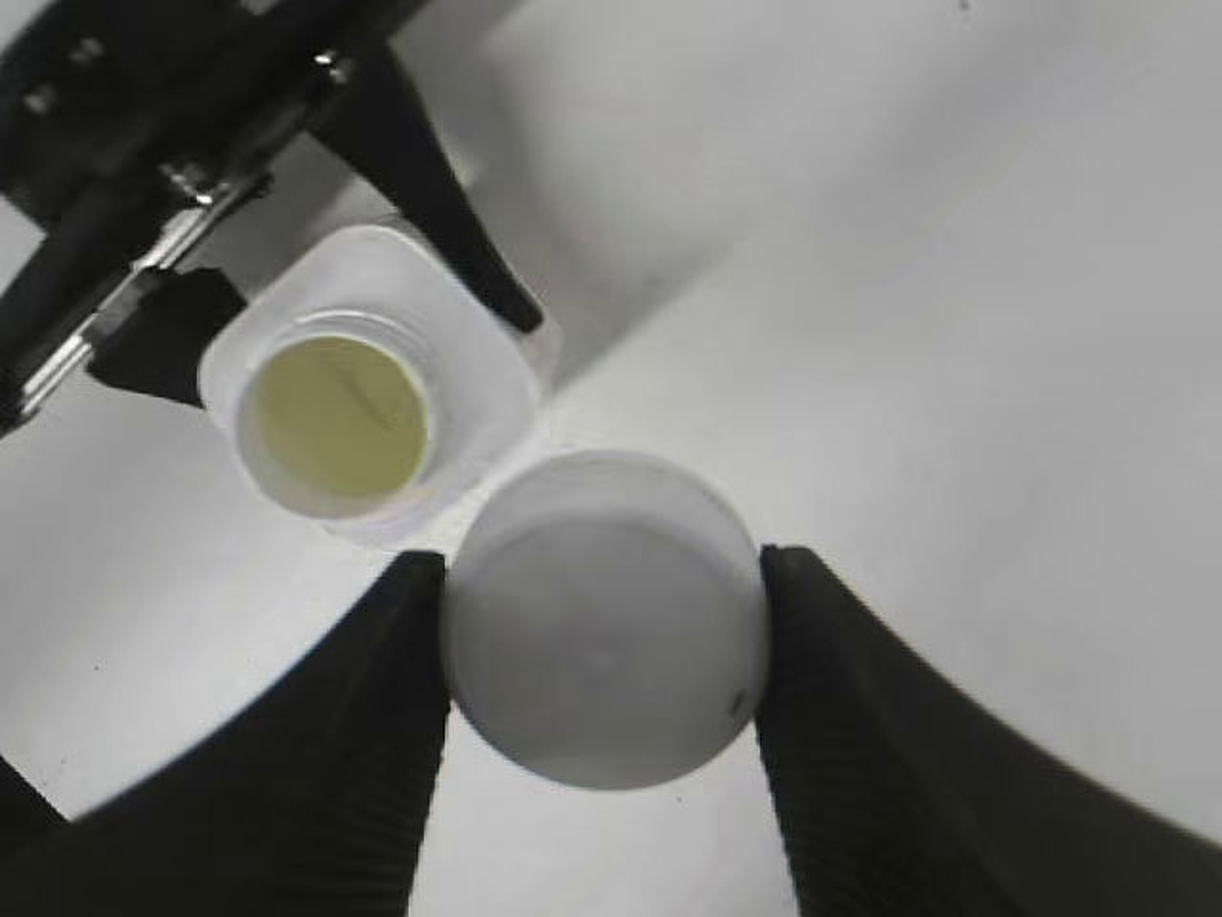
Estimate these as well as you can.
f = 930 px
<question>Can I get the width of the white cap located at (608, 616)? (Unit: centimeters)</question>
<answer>3.7</answer>
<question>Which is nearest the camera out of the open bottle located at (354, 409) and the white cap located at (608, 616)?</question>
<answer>white cap</answer>
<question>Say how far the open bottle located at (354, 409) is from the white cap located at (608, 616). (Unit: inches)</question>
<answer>3.0</answer>
